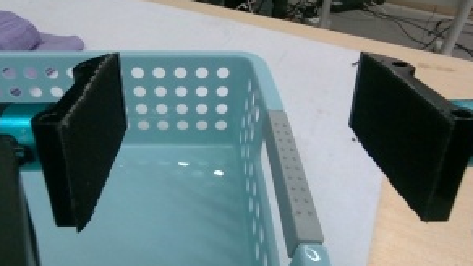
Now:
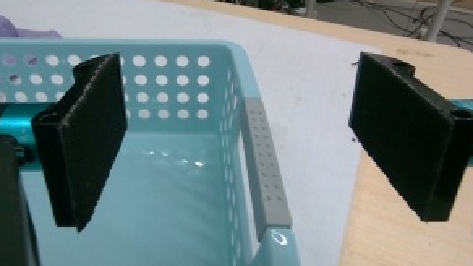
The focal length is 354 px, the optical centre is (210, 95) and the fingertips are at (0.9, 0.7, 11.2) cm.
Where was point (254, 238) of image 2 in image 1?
[284, 253]
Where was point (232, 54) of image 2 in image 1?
[252, 66]
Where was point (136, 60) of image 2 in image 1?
[156, 72]
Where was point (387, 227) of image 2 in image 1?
[412, 247]
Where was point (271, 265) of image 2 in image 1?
out of view
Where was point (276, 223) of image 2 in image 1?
[308, 238]
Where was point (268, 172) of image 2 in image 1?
[296, 186]
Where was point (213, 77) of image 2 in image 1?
[232, 88]
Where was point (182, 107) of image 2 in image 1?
[200, 119]
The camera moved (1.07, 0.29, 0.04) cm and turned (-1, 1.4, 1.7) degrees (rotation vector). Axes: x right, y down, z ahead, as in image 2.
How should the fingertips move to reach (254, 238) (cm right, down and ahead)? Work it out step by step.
In image 1: (284, 253)
Lens distortion: small
Without the rotation = (284, 253) rotated by (1, -1.4, -1.7) degrees = (279, 243)
Parallax in x = 279 − 254 = 25 px
Pixels from centre = 279 − 210 = 69 px
Depth = (focal length × move right − pixels from centre × move ahead) / parallax = (354 × 1.07 − 69 × 0.04) / 25 = (378.78 − 2.76) / 25 = 376.02 / 25 = 15.0 cm
Right of the camera = (x − centre x) × depth / focal length = (254 − 210) × 15.0 / 354 = 1.9 cm
Down from the camera = (y − centre y) × depth / focal length = (238 − 95) × 15.0 / 354 = 6.1 cm
From the fingertips = (right, down, depth) − fingertips = (1.9, 6.1, 15.0) − (0.9, 0.7, 11.2) = (1.0, 5.4, 3.8) cm
If I closed now, would that point be between the fingertips? no
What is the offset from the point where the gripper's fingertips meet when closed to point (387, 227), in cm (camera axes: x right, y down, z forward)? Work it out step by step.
In image 1: (412, 247)
Lens distortion: small
Without the rotation = (412, 247) rotated by (1, -1.4, -1.7) degrees = (404, 232)
Parallax in x = 404 − 387 = 17 px
Pixels from centre = 404 − 210 = 194 px
Depth = (focal length × move right − pixels from centre × move ahead) / parallax = (354 × 1.07 − 194 × 0.04) / 17 = (378.78 − 7.76) / 17 = 371.02 / 17 = 21.8 cm
Right of the camera ≈ 11.1 cm
Down from the camera ≈ 8.3 cm
From the fingertips = (right, down, depth) − fingertips = (11.1, 8.3, 21.8) − (0.9, 0.7, 11.2) = (10.2, 7.6, 10.6) cm
If I closed now, would that point be between the fingertips? no
